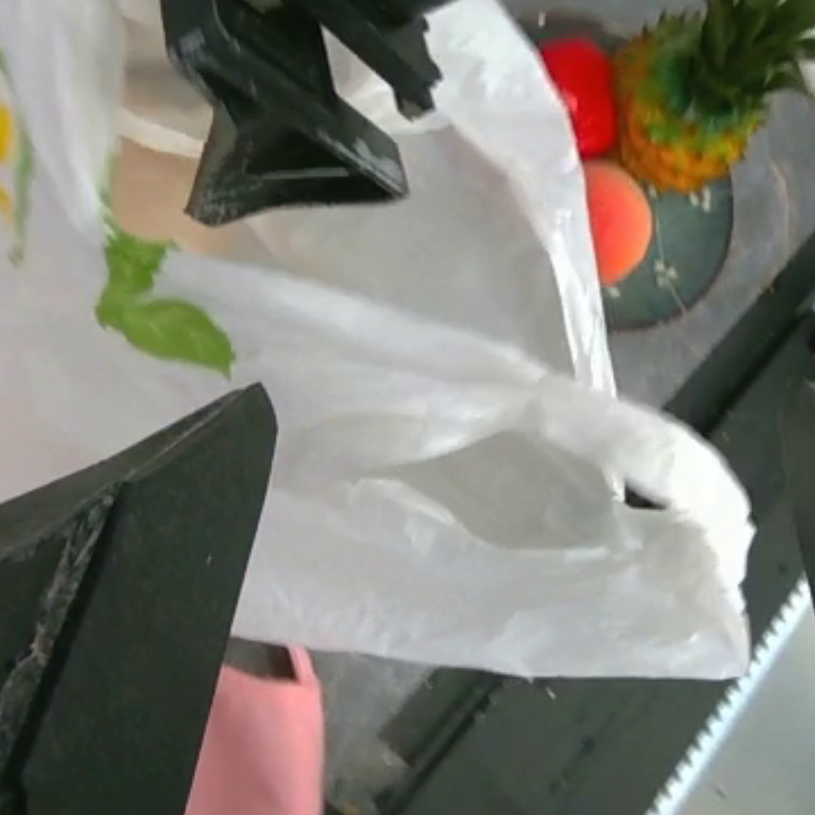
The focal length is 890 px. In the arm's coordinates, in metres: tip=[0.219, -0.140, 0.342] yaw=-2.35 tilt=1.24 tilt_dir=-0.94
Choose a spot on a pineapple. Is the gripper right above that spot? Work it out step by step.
Pineapple: at (698, 73)
Going straight down, the gripper lands at: (251, 526)
Error right in the picture ≈ 0.199 m
Error up in the picture ≈ 0.238 m
Picture right, in the arm's axes = (cos(yaw), sin(yaw)) = (cos(-2.35), sin(-2.35)) = (-0.703, -0.711)
Picture up, in the arm's axes = (-sin(yaw), cos(yaw)) = (0.711, -0.703)
Move = error right * picture right + error up * picture up = 0.199 * (-0.703, -0.711) + 0.238 * (0.711, -0.703) = (0.029, -0.309) m
Goal = tip + move = (0.219, -0.140) + (0.029, -0.309) = (0.248, -0.449) m
Distance to move = sqrt(0.029^2 + (-0.309)^2) = 0.310 m
Lined up (within 0.02 m)? 0.310 >= 0.02, so no
